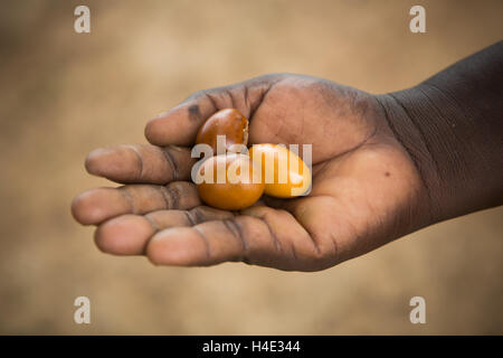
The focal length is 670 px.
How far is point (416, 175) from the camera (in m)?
0.34
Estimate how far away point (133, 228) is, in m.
0.27
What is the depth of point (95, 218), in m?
0.27
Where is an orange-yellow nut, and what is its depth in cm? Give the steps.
Pixel: (230, 184)
Edges: (196, 178), (264, 186)
Size in the image = sqrt((264 - 196)^2 + (186 - 178)^2) = 68 px
Actual size: about 3.1 cm
Distance from the camera = focal length * actual size / size in the image = 670 * 3.1 / 68 = 30.5 cm
